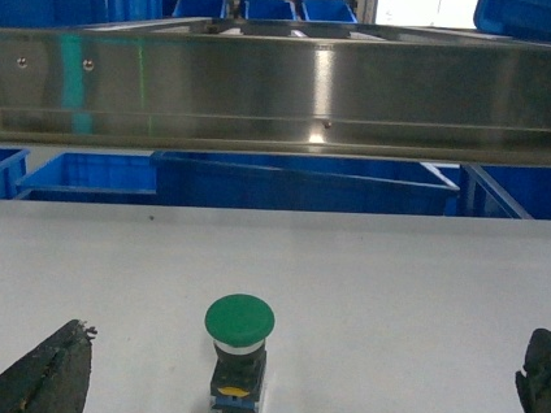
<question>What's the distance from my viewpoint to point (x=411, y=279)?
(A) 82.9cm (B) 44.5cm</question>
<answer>(B)</answer>
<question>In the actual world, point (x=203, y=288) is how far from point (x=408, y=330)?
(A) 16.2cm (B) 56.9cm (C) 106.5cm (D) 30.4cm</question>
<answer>(A)</answer>
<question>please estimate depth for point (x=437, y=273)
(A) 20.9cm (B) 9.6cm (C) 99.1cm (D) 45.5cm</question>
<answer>(D)</answer>
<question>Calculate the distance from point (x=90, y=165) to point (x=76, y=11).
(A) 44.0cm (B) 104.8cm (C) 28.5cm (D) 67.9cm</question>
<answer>(D)</answer>
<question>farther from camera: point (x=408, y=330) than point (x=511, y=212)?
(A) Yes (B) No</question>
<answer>(B)</answer>
